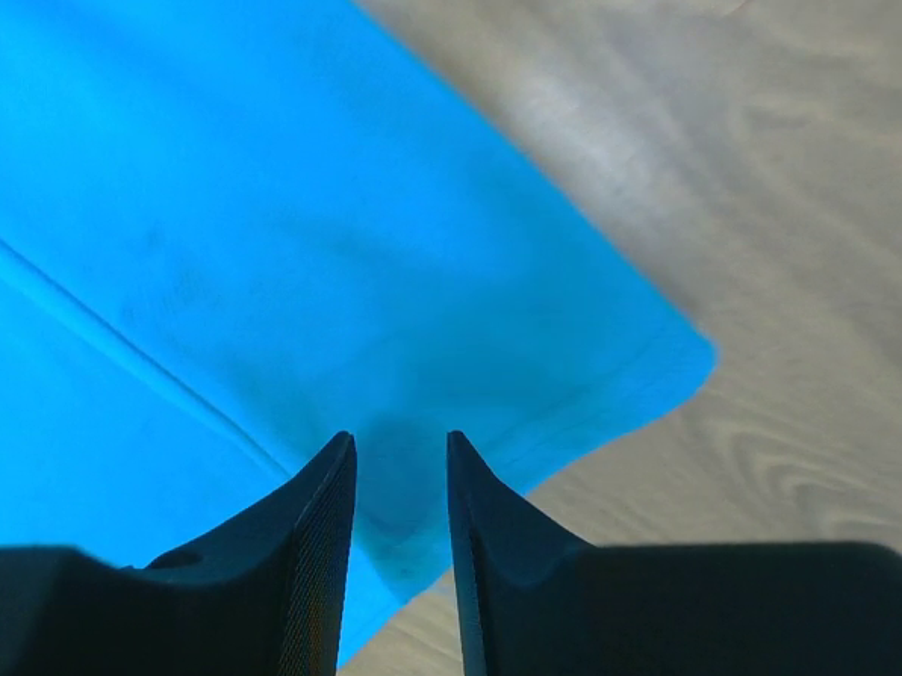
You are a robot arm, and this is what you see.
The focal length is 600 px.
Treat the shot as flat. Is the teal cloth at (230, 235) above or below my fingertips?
Above
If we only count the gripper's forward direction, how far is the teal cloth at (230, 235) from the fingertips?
44 mm
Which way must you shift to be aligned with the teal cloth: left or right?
Left
